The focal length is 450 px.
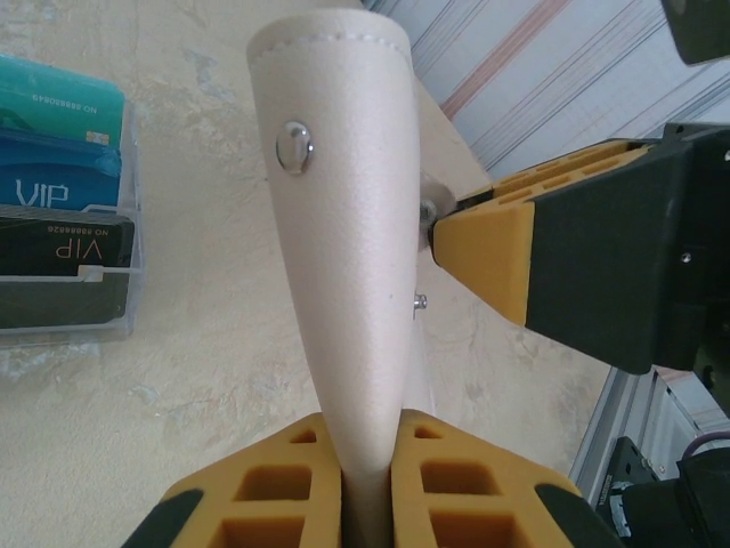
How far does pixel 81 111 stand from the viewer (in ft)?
0.750

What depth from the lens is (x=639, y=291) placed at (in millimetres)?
114

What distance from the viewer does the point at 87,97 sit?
229mm

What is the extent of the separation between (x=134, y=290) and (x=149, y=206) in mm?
89

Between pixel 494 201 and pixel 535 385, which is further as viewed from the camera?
pixel 535 385

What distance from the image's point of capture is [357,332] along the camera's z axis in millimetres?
61

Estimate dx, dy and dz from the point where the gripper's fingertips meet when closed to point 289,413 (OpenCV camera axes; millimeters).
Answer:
(-46, 57, 189)

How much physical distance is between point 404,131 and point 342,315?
1.04 inches

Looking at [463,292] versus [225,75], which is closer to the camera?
[225,75]

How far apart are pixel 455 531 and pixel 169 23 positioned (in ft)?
1.538

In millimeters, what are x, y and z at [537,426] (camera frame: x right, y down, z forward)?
(172, 150, 427)

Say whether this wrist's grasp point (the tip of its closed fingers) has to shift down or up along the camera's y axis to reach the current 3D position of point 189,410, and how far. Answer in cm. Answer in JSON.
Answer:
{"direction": "down", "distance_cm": 4.4}

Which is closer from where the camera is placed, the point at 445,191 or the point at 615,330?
the point at 615,330

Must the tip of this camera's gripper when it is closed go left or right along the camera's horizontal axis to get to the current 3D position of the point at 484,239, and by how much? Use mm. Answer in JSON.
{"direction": "right", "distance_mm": 35}

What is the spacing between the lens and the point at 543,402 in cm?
45.5

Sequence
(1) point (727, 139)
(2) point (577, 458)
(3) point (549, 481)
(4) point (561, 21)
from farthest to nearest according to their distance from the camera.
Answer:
(4) point (561, 21) > (2) point (577, 458) > (1) point (727, 139) > (3) point (549, 481)

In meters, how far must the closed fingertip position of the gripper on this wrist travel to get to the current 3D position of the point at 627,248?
0.080

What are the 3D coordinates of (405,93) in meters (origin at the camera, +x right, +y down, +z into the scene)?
(0.006, -0.024, 0.061)

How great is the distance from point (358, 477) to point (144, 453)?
204 millimetres

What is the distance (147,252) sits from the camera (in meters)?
0.280

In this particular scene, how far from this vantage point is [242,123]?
1.287 ft

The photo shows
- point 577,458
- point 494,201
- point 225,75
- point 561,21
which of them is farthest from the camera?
point 561,21

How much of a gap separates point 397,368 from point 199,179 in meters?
0.308

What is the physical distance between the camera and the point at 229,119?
0.386m

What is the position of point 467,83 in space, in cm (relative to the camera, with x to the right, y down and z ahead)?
(16.9, -29.7, 70.3)

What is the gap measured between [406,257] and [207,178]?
1.011 feet

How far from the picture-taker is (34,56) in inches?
11.87
